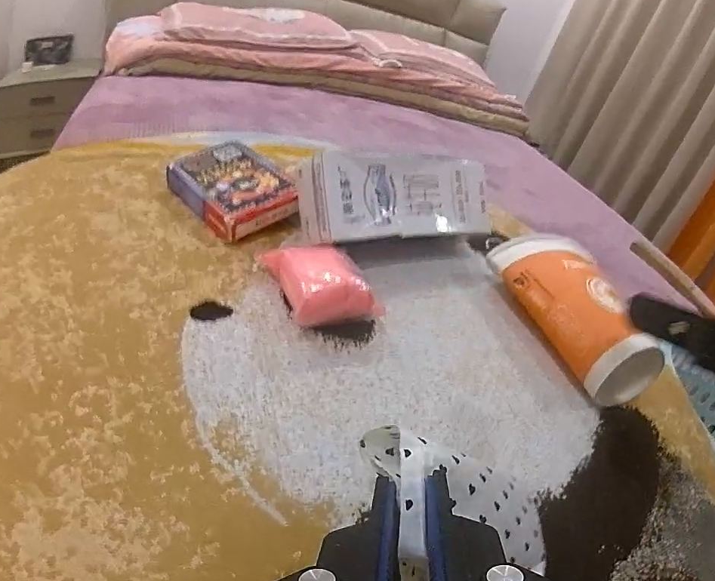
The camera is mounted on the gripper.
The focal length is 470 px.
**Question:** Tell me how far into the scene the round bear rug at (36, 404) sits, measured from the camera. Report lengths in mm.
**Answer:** It's 158mm away.

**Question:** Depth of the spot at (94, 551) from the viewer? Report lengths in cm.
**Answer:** Depth: 12.1cm.

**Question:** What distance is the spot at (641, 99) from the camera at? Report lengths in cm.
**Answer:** It's 185.0cm away.

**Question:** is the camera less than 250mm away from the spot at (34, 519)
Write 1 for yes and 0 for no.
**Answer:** 1

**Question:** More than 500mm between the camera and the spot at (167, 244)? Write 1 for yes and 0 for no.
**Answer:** 0

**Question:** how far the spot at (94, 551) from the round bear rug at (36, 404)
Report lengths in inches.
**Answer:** Just about 2.8in.

